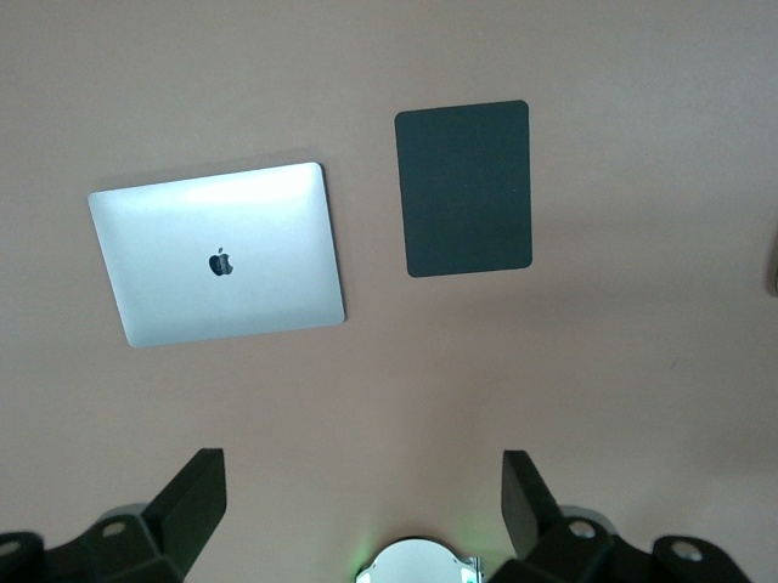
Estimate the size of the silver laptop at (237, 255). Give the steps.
Real size ≈ 30.5 cm
Edge pixels: (108, 273), (332, 242)
Apparent size = sqrt((332 - 108)^2 + (273 - 242)^2) = 226 px
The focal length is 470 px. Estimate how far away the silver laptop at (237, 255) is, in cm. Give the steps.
Distance from the camera = focal length * real size / apparent size = 470 * 30.5 / 226 = 63.4 cm
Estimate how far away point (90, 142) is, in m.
0.588
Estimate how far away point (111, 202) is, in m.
0.601
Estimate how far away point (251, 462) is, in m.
0.696
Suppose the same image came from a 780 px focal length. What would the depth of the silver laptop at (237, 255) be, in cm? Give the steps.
Distance from the camera = focal length * real size / apparent size = 780 * 30.5 / 226 = 105.3 cm
